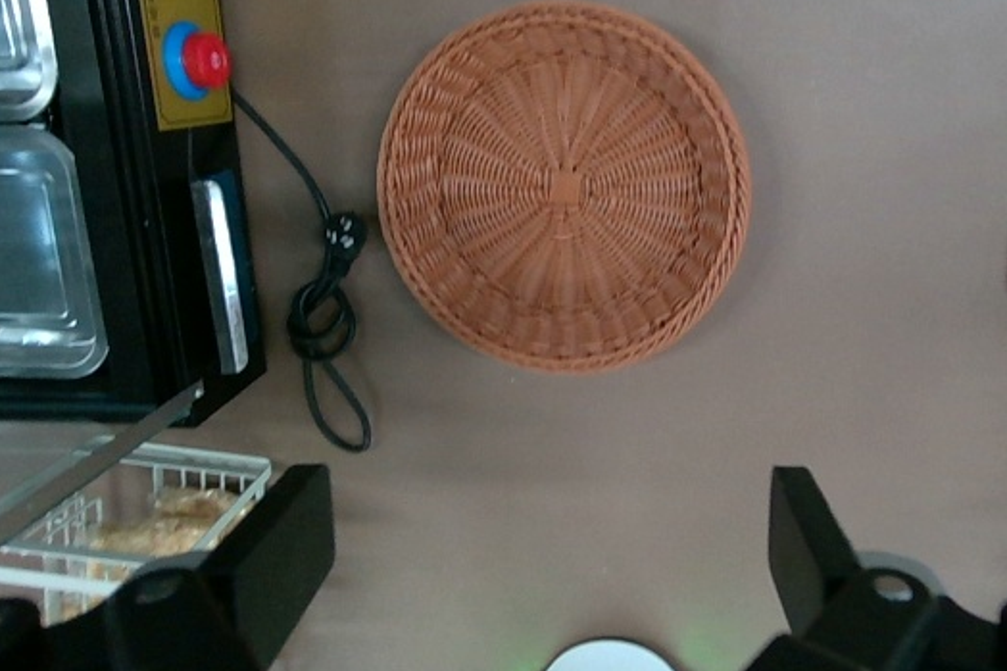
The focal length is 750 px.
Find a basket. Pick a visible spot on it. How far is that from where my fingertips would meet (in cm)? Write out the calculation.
Where the fingertips would meet: pixel (557, 477), depth ≈ 16.3 cm
Basket: pixel (562, 170), depth ≈ 61.3 cm
Forward = object depth − fingertip depth = 61.3 − 16.3 = 45.0 cm
Right of the fingertips ≈ -2.9 cm
Down from the fingertips ≈ -10.9 cm
Straight-line distance = √(forward² + right² + down²) = √(45.0² + (-2.9)² + (-10.9)²) = 46.4 cm
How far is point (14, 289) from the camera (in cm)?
58.1
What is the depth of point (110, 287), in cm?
53.4
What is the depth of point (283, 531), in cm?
12.6
